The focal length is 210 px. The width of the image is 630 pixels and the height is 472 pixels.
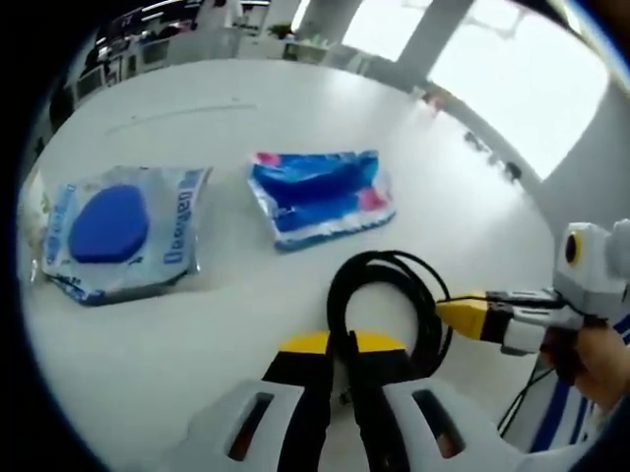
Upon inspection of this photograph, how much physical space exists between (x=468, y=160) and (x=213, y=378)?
72.9cm

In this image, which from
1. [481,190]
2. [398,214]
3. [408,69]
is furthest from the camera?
[408,69]

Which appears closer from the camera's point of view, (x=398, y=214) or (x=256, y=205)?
(x=256, y=205)

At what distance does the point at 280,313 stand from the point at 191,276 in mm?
67

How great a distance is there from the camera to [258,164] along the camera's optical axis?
5.67 inches

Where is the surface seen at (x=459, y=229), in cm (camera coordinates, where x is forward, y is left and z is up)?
(26.2, -17.7, 1.8)

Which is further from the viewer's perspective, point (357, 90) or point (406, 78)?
point (406, 78)

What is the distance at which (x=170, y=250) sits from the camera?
0.352ft

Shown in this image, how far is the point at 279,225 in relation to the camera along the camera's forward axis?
15.5 centimetres

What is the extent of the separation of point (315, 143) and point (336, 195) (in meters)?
0.106

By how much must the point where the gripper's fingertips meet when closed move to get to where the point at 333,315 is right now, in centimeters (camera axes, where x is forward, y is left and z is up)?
(1.0, -0.1, 0.2)

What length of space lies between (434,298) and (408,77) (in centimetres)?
279.6

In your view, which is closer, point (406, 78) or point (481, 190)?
point (481, 190)

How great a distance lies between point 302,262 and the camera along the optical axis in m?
0.155

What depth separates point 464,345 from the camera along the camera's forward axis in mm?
159

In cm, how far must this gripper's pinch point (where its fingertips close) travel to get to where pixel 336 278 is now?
3.6

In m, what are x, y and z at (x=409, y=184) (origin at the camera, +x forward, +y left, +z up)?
(0.274, -0.103, 0.081)

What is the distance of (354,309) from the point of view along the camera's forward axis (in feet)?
0.485

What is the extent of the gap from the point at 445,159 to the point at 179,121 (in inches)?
20.82

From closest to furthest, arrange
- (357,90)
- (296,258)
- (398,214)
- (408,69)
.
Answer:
1. (296,258)
2. (398,214)
3. (357,90)
4. (408,69)

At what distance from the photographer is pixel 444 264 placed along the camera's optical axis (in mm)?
209

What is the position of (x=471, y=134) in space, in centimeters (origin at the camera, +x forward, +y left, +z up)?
(83.6, -72.3, 57.8)

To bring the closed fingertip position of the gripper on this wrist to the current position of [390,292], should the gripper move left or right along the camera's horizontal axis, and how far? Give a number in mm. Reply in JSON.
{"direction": "right", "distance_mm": 48}

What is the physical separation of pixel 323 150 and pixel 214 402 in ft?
0.903

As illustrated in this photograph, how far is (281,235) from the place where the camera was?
15.1cm

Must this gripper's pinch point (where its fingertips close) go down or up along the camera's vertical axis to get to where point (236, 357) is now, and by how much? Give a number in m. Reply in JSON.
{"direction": "down", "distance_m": 0.019}

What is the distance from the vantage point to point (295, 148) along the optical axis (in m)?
0.233
